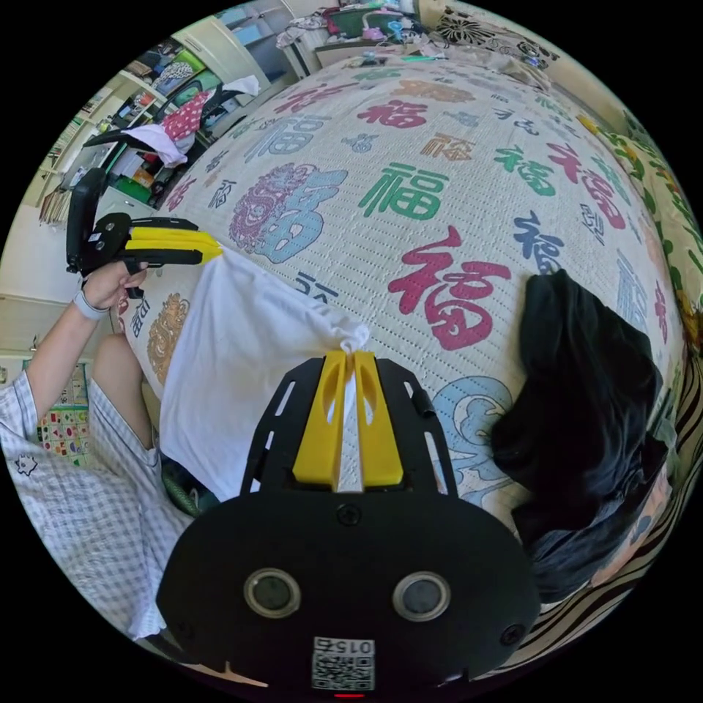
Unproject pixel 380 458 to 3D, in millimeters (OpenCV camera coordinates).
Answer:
(9, 34, 63)

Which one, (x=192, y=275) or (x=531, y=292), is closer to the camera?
(x=531, y=292)

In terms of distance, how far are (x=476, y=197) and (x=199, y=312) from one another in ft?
1.263

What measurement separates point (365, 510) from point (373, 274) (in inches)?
7.62

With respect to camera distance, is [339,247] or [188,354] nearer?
[339,247]

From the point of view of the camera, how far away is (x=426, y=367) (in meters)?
0.180

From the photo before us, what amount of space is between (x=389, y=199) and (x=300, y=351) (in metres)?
0.197

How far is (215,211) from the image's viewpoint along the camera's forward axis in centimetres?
26.1

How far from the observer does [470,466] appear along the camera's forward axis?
16.9 cm

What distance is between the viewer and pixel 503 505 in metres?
0.159

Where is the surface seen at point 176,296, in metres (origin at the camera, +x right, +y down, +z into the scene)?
(-0.313, -0.105, 0.279)

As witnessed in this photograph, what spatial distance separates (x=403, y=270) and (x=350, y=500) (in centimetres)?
19.2

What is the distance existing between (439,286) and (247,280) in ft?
0.710

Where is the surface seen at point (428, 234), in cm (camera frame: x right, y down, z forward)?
(7.8, -12.4, 18.1)

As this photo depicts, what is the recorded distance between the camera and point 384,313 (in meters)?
0.191

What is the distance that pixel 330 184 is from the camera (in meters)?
0.212

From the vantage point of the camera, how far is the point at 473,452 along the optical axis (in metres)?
0.169

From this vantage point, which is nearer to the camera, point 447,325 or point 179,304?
point 447,325

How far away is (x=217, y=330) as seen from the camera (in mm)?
232

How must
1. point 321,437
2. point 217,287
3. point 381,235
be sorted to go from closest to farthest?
1. point 321,437
2. point 381,235
3. point 217,287

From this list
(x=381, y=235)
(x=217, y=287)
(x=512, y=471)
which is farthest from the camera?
(x=217, y=287)

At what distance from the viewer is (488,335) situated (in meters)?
0.167

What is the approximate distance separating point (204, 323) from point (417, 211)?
300 mm
